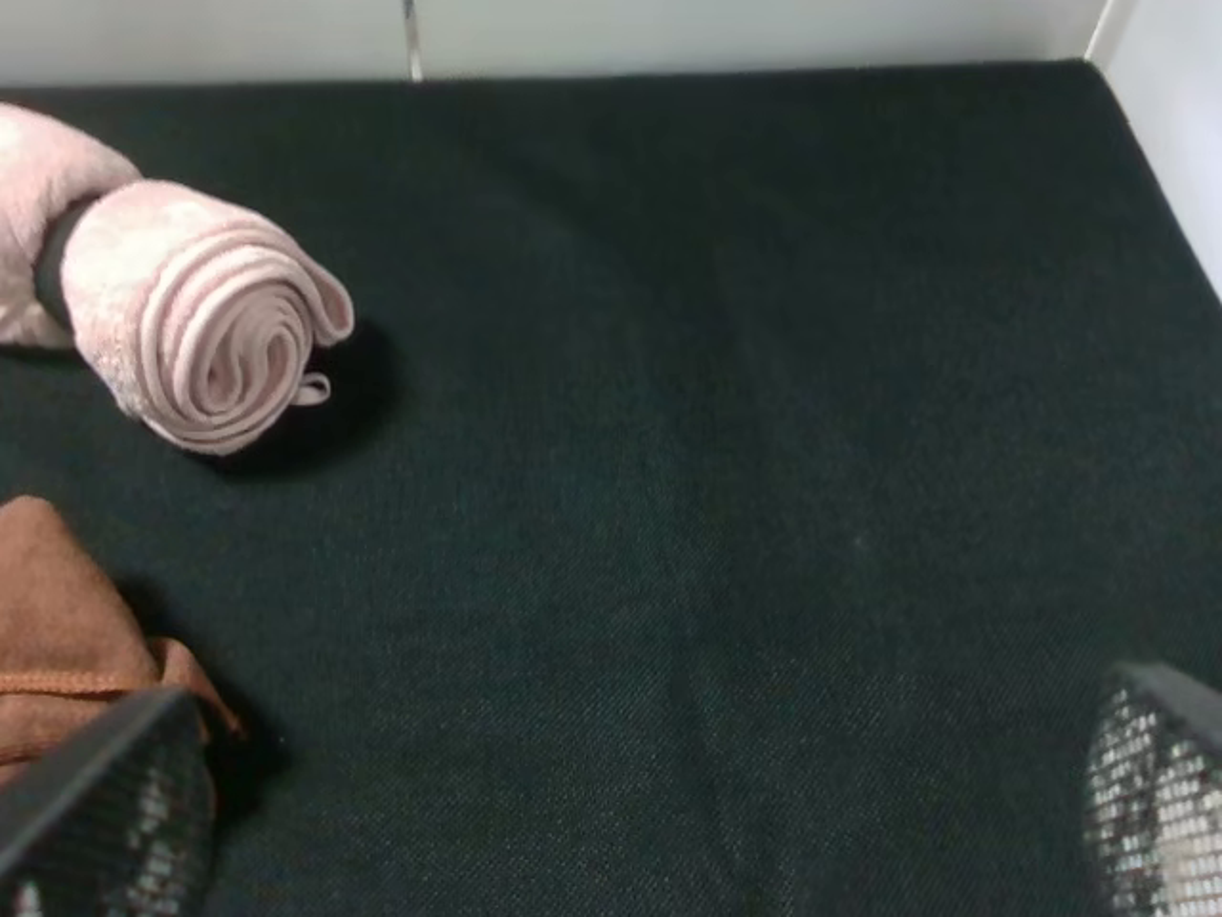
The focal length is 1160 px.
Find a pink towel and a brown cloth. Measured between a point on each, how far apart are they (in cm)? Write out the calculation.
Pink towel: at (201, 310), depth ≈ 41.4 cm
Brown cloth: at (73, 648), depth ≈ 35.3 cm
Offset in the image plane ≈ 11.1 cm
Depth offset = 41.4 - 35.3 = 6.1 cm
Distance = sqrt(offset in the image plane^2 + depth offset^2) = sqrt(11.1^2 + 6.1^2) = 12.7 cm
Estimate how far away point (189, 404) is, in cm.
42.7
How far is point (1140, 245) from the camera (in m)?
0.57
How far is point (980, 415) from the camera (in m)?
0.50
